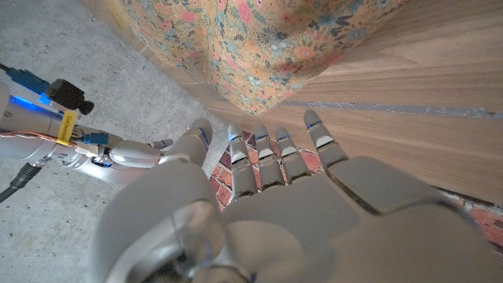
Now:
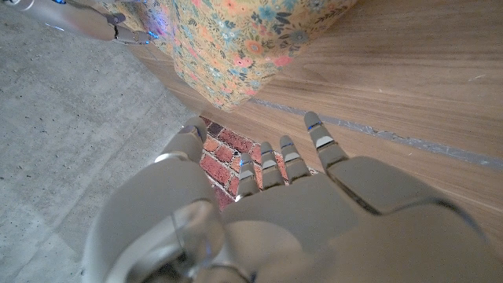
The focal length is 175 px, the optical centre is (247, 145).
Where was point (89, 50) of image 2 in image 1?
[142, 87]
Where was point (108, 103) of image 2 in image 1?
[159, 130]
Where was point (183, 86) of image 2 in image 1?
[223, 103]
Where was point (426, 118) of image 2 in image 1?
out of view
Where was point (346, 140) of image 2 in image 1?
[436, 130]
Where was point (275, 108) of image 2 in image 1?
[331, 108]
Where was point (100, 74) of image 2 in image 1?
[152, 105]
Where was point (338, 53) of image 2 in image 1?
[438, 22]
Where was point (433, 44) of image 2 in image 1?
out of view
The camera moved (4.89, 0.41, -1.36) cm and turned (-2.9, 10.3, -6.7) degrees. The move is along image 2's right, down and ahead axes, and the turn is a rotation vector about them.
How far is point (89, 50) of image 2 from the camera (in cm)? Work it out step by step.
Same point in image 1: (142, 87)
Lens distortion: small, but non-square pixels can throw off triangulation
Estimated depth ~ 63.5 cm
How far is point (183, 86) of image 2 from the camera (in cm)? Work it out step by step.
Same point in image 1: (223, 103)
Lens distortion: small
With the camera's turn undone = (223, 103) rotated by (2.9, -10.3, 6.7) degrees = (195, 87)
Shift in x = 195 - 183 = 12 px
Pixels from centre = 195 - 247 = -52 px
Depth = (focal length * move right - pixels from centre * move ahead) / shift = (175 * 4.89 - (-52) * (-1.36)) / 12 = (855.75 - 70.72) / 12 = 785.03 / 12 = 65.4 cm
